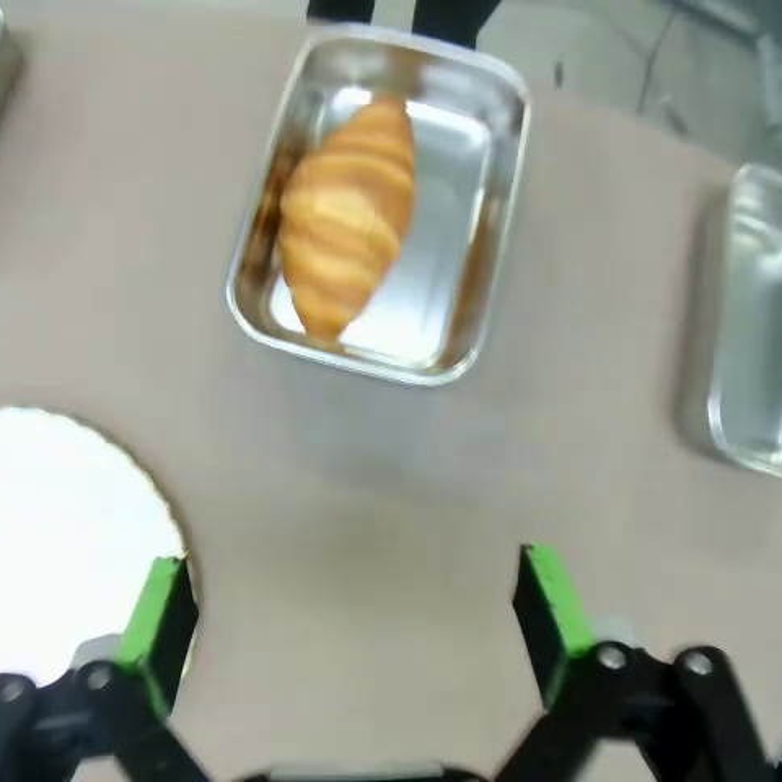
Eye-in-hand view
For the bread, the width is 7 cm.
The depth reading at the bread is 28 cm.
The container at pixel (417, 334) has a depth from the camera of 33 cm.
